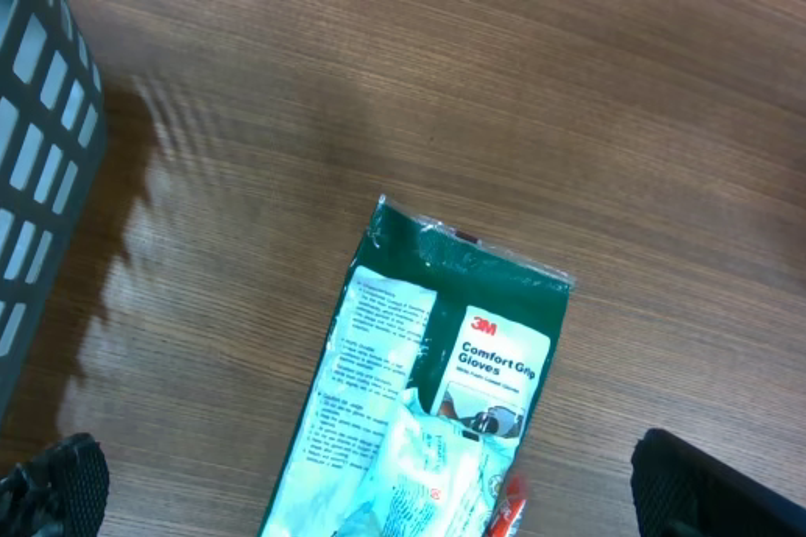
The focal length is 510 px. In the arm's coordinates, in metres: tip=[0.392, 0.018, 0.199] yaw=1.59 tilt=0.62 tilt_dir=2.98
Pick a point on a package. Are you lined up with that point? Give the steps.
Package: at (451, 309)
Going straight down, the gripper lands at: (325, 391)
Offset right in the picture ≈ 0.073 m
Offset up in the picture ≈ 0.048 m
Picture right, in the arm's axes = (cos(yaw), sin(yaw)) = (cos(1.59), sin(1.59)) = (-0.019, 1.000)
Picture up, in the arm's axes = (-sin(yaw), cos(yaw)) = (-1.000, -0.019)
Move = offset right · picture right + offset up · picture up = 0.073 · (-0.019, 1.000) + 0.048 · (-1.000, -0.019) = (-0.049, 0.072) m
New position = tip + move = (0.392, 0.018) + (-0.049, 0.072) = (0.343, 0.090) m
Length of the move = √((-0.049)² + 0.072²) = 0.087 m
Lined up (within 0.02 m)? 0.087 ≥ 0.02, so no
